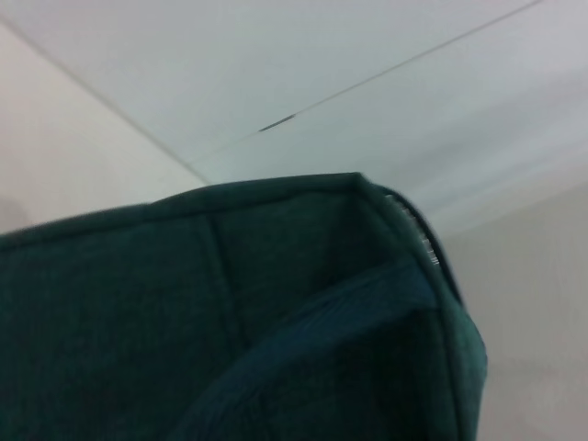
Depth to the spot at column 503, row 420, please. Roughly is fine. Answer in a sentence.
The spot at column 503, row 420 lies at roughly 147 cm from the camera.
Given the spot at column 366, row 129 and the spot at column 518, row 407, return the one farther from the camera. Answer in a sentence.
Measured from the camera, the farther of the spot at column 366, row 129 and the spot at column 518, row 407 is the spot at column 518, row 407.
Of the two, the spot at column 474, row 235 and the spot at column 567, row 31, which is closest to the camera? Answer in a sentence.
Between the spot at column 474, row 235 and the spot at column 567, row 31, the one more in the foreground is the spot at column 567, row 31.
how far is it the spot at column 518, row 407 to the spot at column 474, row 235
Roughly is fine. Answer in a sentence.
A string stretched from the spot at column 518, row 407 to the spot at column 474, row 235 would measure 46 cm.
Quick one: depth of the spot at column 481, row 62? Roughly is fine. Answer in a sentence.
The spot at column 481, row 62 appears at a camera distance of 66 cm.
